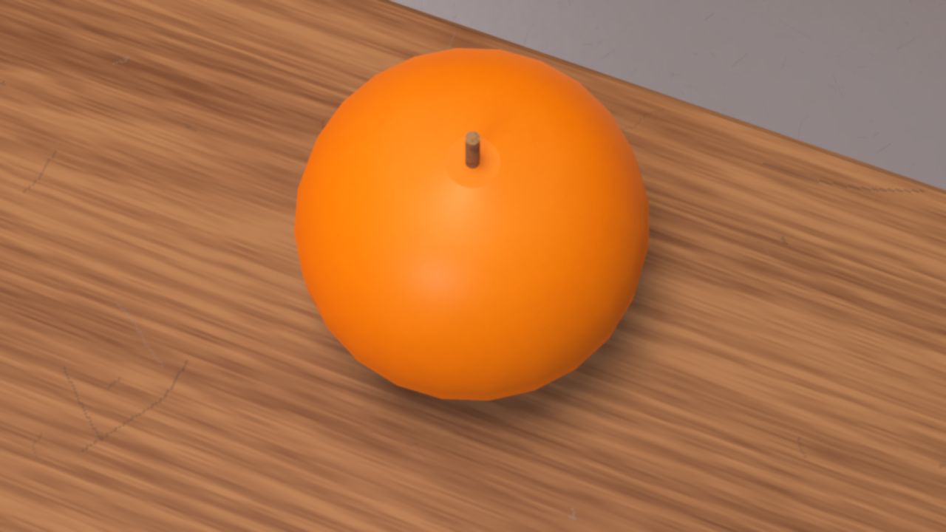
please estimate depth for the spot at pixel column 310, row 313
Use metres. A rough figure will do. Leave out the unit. 0.31
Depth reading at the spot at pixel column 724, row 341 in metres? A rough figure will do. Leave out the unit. 0.31
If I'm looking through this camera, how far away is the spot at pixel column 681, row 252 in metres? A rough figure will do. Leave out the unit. 0.32
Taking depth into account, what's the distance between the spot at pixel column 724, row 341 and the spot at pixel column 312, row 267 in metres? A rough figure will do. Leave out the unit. 0.09
